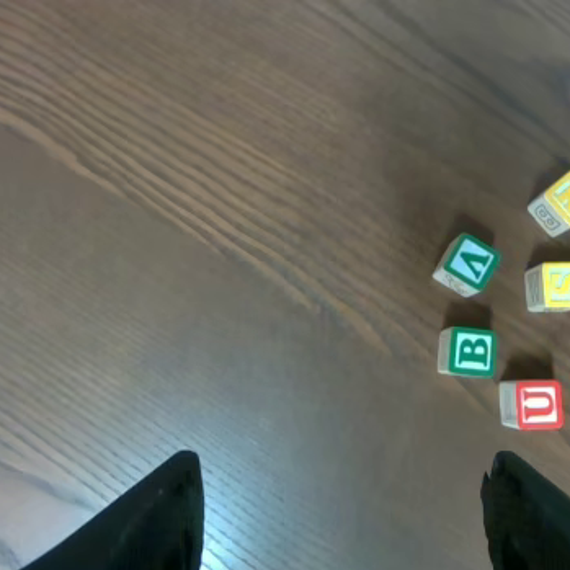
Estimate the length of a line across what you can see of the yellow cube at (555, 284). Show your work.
Actual size ~ 3.2 cm
Endpoints: (555, 263), (557, 310)
Size in pixels = sqrt((557 - 555)**2 + (310 - 263)**2) = 47 px
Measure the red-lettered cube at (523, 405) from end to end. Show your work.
Actual size ~ 3.8 cm
Endpoints: (500, 405), (561, 405)
Size in pixels = 561 - 500 = 61 px
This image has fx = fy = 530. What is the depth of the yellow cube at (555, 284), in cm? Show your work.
Depth = focal length * actual size / size in pixels = 530 * 3.2 / 47 = 36.1 cm
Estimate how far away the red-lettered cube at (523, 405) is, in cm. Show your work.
Depth = focal length * actual size / size in pixels = 530 * 3.8 / 61 = 33.0 cm
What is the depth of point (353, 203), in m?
0.384
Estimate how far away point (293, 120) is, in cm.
39.1
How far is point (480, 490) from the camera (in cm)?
36.0
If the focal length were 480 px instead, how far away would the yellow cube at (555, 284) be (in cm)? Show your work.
Depth = focal length * actual size / size in pixels = 480 * 3.2 / 47 = 32.7 cm
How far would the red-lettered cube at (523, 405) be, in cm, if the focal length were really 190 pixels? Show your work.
Depth = focal length * actual size / size in pixels = 190 * 3.8 / 61 = 11.8 cm
